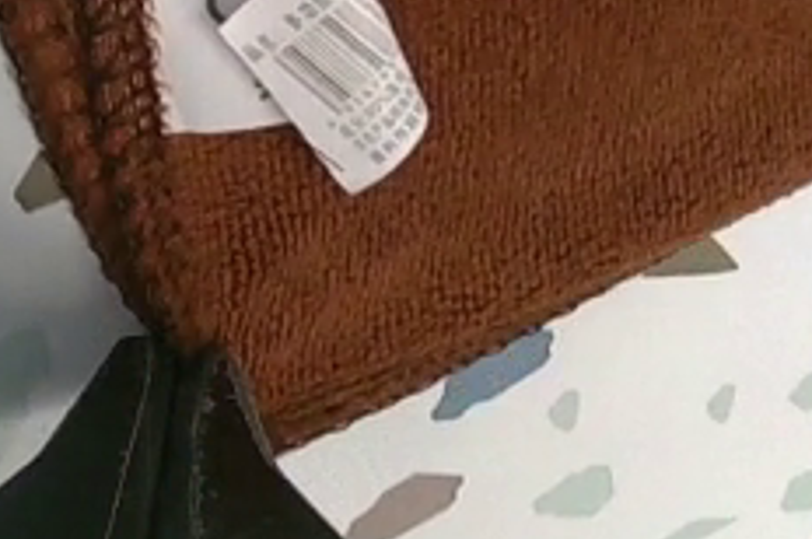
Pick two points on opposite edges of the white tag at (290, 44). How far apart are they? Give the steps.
Physical size ≈ 2.3 cm
Opposite edges: (160, 60), (393, 33)
Size in pixels = √((393 − 160)² + (60 − 33)²) = 235 px
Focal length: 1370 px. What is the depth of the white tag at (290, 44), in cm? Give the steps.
Depth = focal length × physical size / size in pixels = 1370 × 2.3 / 235 = 13.4 cm
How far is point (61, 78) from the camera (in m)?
0.12
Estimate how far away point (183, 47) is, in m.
0.13
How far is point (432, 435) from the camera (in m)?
0.18
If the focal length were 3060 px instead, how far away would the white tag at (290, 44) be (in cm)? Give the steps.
Depth = focal length × physical size / size in pixels = 3060 × 2.3 / 235 = 29.9 cm
